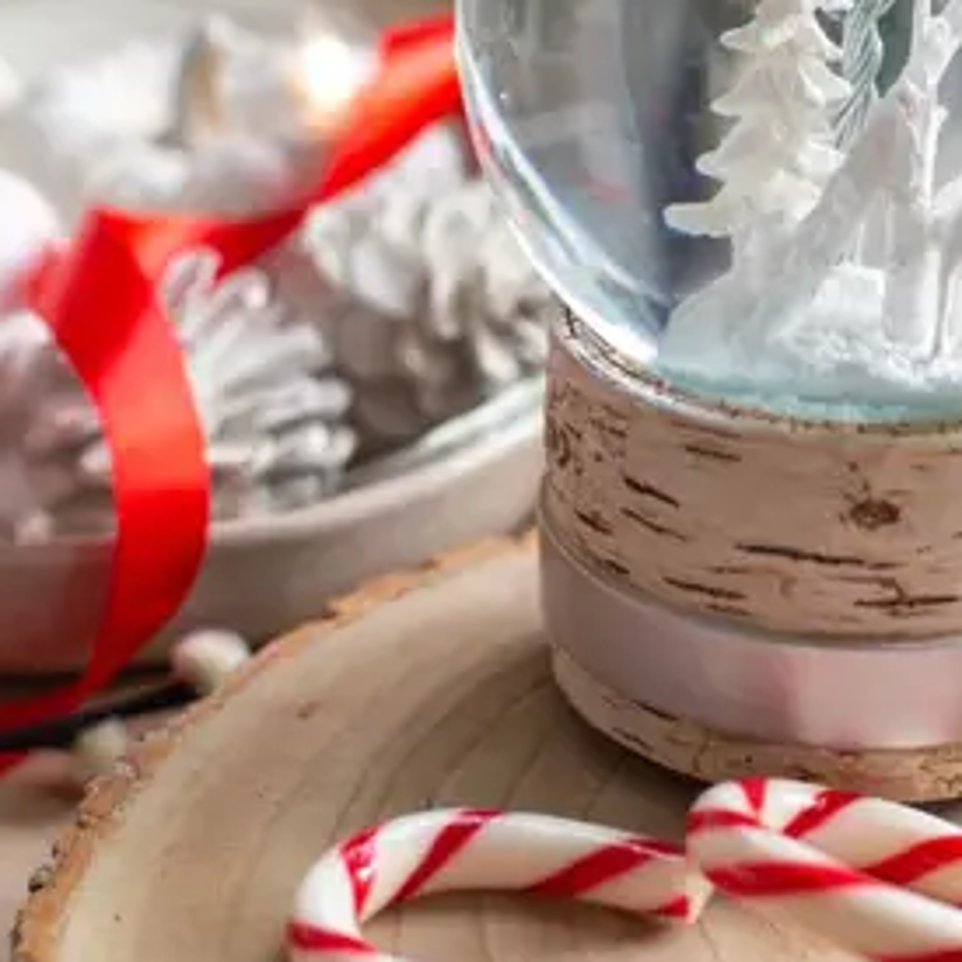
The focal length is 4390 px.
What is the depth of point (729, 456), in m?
0.548
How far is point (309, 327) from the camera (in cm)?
64.9
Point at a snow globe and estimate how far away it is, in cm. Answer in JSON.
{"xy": [869, 176], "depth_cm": 55.0}
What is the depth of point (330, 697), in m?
0.585
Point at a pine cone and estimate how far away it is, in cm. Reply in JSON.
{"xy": [232, 400], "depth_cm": 63.6}
